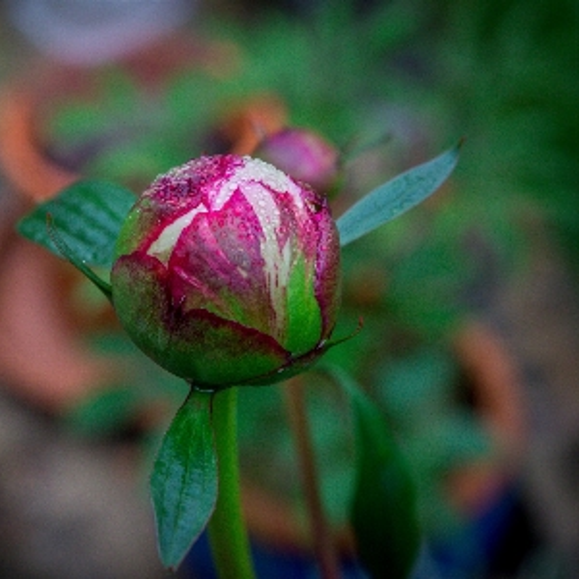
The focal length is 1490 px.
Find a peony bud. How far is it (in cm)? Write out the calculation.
Pixel: (228, 273)
Endpoints: (166, 174), (288, 367)
Size in the image = √((288 − 166)² + (367 − 174)²) = 228 px
Real size ≈ 3.9 cm
Distance from the camera = focal length × real size / size in the image = 1490 × 3.9 / 228 = 25.5 cm
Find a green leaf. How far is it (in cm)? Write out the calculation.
Pixel: (184, 479)
Endpoints: (172, 568), (197, 390)
Size in the image = √((197 − 172)² + (568 − 390)²) = 180 px
Real size ≈ 3.1 cm
Distance from the camera = focal length × real size / size in the image = 1490 × 3.1 / 180 = 25.7 cm
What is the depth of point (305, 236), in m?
0.257
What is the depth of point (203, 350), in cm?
25.8
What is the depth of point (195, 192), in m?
0.258
